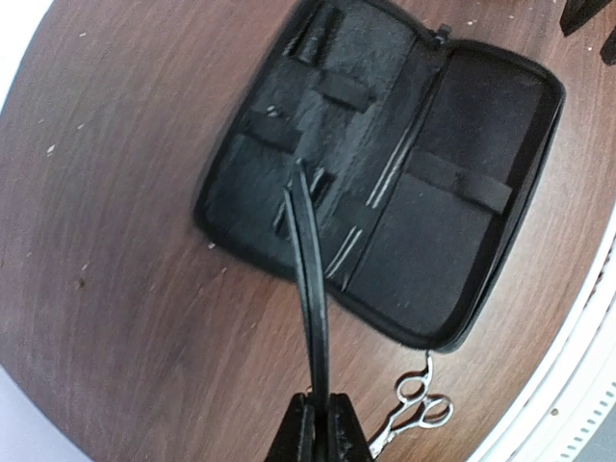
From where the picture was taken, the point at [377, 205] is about 21.8 centimetres away.
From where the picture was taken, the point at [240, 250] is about 22.2 centimetres away.
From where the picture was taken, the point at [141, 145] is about 25.0 centimetres away.
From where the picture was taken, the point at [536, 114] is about 17.6 centimetres away.
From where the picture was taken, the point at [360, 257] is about 22.1 centimetres away.
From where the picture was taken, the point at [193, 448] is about 26.6 centimetres away.
